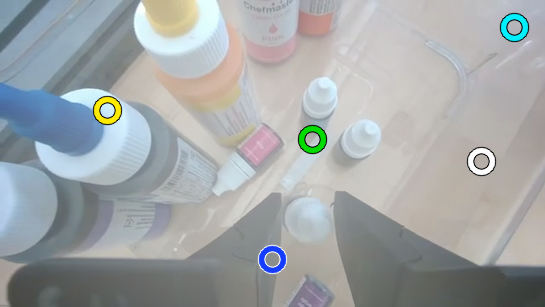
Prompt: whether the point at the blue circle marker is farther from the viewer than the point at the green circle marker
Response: No

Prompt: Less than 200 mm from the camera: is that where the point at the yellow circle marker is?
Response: Yes

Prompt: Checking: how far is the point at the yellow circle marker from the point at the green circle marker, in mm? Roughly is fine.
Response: 124 mm

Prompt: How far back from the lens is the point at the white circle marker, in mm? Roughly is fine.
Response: 176 mm

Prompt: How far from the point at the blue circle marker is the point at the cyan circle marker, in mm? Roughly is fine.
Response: 240 mm

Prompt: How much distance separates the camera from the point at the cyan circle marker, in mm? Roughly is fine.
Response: 196 mm

